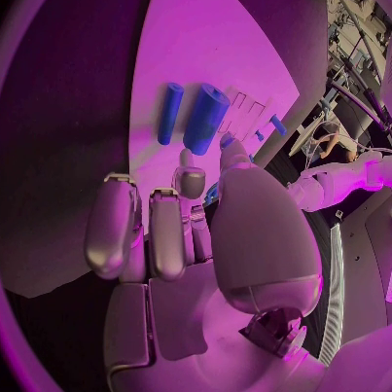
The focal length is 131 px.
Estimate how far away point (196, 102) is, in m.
0.12
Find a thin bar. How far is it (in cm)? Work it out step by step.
Position in the image: (169, 114)
Edge pixels: (162, 144), (176, 84)
Size in pixels = sqrt((176 - 162)**2 + (144 - 84)**2) = 62 px
Real size ~ 5.0 cm
Depth = focal length * real size / size in pixels = 131 * 5.0 / 62 = 10.6 cm
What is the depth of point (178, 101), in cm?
10.0
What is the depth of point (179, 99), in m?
0.10
